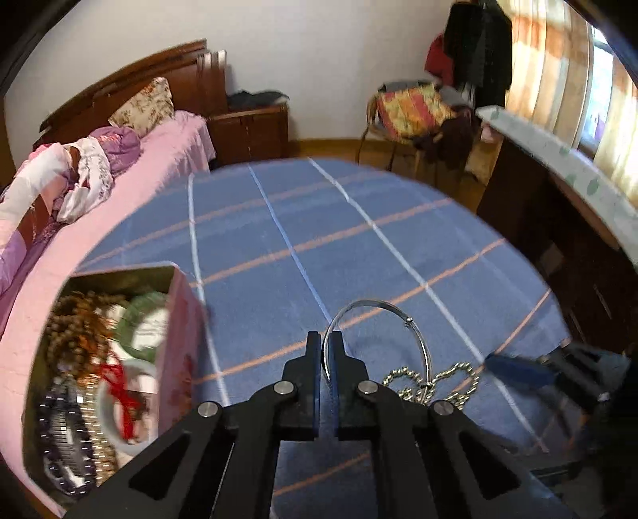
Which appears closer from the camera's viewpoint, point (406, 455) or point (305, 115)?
point (406, 455)

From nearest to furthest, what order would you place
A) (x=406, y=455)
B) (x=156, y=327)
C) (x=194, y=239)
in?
1. (x=406, y=455)
2. (x=156, y=327)
3. (x=194, y=239)

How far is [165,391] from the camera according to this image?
0.345 feet

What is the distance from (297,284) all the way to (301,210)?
0.334ft

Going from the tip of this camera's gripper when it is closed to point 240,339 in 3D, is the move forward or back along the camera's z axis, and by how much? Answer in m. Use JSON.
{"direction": "forward", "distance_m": 0.041}

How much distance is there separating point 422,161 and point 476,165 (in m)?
1.17

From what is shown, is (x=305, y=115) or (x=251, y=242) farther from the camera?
(x=305, y=115)

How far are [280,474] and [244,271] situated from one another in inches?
6.54

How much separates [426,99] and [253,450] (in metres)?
1.58

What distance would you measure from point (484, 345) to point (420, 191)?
0.729 ft

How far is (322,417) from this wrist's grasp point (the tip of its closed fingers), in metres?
0.06

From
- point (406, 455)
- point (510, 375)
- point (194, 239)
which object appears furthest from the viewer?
point (194, 239)

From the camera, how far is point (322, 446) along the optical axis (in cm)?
12.5

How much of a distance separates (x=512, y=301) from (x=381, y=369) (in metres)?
0.16

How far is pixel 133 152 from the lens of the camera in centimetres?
77.7

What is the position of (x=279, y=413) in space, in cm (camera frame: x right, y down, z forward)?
(-1.3, 4.4, 6.9)

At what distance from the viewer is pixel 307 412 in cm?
7.1

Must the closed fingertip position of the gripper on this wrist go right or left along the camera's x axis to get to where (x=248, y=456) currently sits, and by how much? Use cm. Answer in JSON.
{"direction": "left", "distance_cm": 1.8}

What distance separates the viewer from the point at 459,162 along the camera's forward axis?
41.15 inches

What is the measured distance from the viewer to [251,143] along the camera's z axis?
55.68 inches

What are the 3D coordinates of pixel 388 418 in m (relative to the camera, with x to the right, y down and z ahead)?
(0.020, 0.043, 0.063)

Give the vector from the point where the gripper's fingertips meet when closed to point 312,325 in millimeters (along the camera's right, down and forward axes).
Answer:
(-6, 2, 52)

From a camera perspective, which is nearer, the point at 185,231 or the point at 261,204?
the point at 185,231

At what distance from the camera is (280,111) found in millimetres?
1292

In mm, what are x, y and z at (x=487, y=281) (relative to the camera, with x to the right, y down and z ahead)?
(168, 6, 209)

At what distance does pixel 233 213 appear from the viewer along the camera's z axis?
10.30 inches

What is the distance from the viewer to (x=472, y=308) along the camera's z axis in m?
0.19
